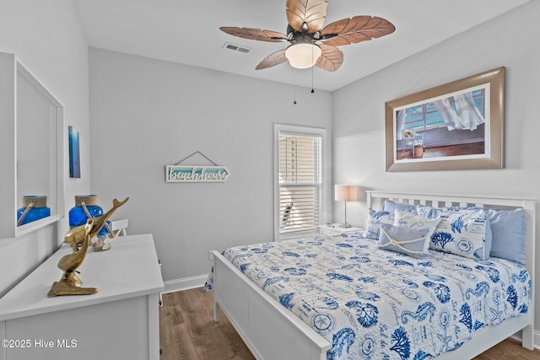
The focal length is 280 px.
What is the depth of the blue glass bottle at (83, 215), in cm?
187.7
